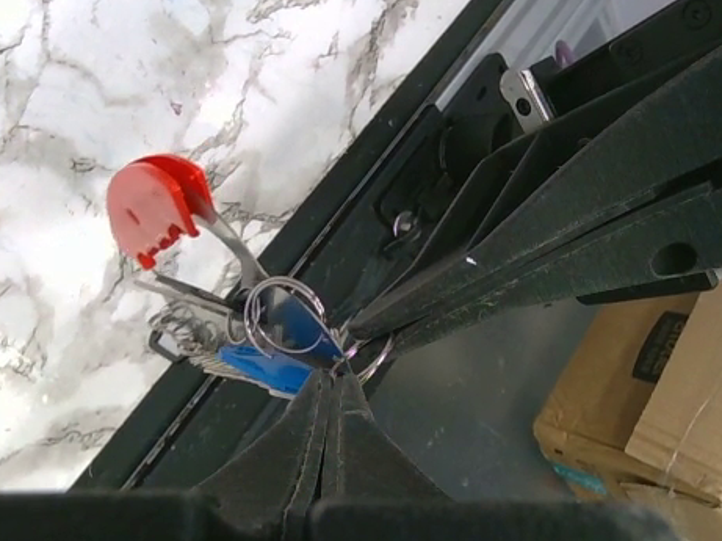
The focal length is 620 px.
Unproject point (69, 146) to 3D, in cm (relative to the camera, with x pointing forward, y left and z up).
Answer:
(35.0, 16.6, 7.0)

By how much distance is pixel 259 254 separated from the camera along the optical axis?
43.4 cm

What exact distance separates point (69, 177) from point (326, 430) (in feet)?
1.011

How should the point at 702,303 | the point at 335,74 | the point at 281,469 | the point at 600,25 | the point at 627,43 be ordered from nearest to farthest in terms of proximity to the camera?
the point at 281,469 < the point at 627,43 < the point at 335,74 < the point at 702,303 < the point at 600,25

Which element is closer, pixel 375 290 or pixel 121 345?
pixel 121 345

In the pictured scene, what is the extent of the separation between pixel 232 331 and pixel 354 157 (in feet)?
1.073

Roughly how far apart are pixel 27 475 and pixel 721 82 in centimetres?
38.6

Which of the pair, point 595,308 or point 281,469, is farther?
point 595,308

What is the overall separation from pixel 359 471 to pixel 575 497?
750mm

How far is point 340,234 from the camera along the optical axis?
1.578ft

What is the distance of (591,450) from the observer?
23.50 inches

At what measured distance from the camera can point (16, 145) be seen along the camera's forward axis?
333mm

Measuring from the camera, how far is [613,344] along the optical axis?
660 mm

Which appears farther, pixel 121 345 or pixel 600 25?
pixel 600 25

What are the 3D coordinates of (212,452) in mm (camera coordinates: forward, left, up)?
(427, 106, -129)

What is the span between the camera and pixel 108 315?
373 mm

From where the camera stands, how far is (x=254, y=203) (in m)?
0.430

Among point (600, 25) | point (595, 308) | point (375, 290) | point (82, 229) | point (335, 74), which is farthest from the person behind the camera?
point (595, 308)

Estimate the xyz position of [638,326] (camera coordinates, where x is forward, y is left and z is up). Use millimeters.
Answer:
(660, -300, -61)

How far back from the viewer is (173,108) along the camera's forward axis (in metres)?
0.387

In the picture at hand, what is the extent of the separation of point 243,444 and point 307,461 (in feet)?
1.235

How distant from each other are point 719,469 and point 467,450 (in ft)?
0.725

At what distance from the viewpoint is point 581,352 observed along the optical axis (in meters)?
0.674
